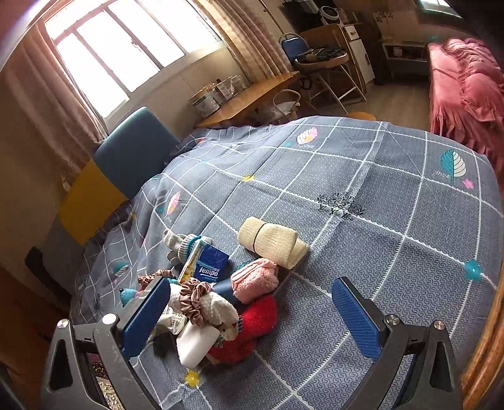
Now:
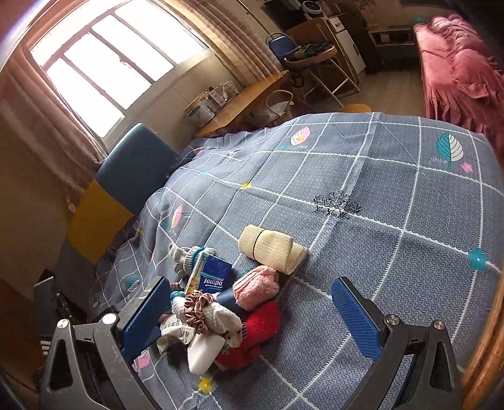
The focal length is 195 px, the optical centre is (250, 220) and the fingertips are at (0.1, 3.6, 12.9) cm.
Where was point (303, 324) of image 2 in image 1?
[301, 321]
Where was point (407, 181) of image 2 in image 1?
[411, 190]
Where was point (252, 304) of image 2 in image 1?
[250, 297]
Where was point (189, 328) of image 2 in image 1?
[180, 318]
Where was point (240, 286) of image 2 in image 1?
[239, 277]
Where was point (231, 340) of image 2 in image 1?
[226, 333]
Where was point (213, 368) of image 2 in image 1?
[203, 361]
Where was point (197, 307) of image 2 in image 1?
[195, 295]
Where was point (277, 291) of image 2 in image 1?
[276, 285]
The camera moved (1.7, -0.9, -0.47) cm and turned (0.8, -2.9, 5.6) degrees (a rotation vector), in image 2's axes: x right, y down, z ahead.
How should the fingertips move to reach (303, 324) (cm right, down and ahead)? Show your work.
In image 1: (301, 321)
Lens distortion: large, but it mostly cancels out here
With the camera's turn undone = (301, 321) rotated by (-0.8, 2.9, -5.6) degrees = (322, 320)
Shift in x = 322 - 303 = 19 px
Pixels from centre = 322 - 250 = 72 px
Depth = (focal length * move right - pixels from centre * move ahead) / shift = (195 * 1.7 - 72 * (-0.47)) / 19 = (331.5 - (-33.84)) / 19 = 365.34 / 19 = 19.2 cm
Right of the camera: about 6.1 cm
Down from the camera: about 11.8 cm
From the fingertips = (right, down, depth) - fingertips = (6.1, 11.8, 19.2) - (0.1, 3.6, 12.9) = (6.0, 8.2, 6.3) cm
Between the fingers? no
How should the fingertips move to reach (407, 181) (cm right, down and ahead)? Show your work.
In image 1: (411, 190)
Lens distortion: too large to triangulate
Depth by eye: about 19.0 cm
Right of the camera: about 20.8 cm
Down from the camera: about -5.2 cm
From the fingertips = (right, down, depth) - fingertips = (20.8, -5.2, 19.0) - (0.1, 3.6, 12.9) = (20.7, -8.8, 6.1) cm
Between the fingers? no
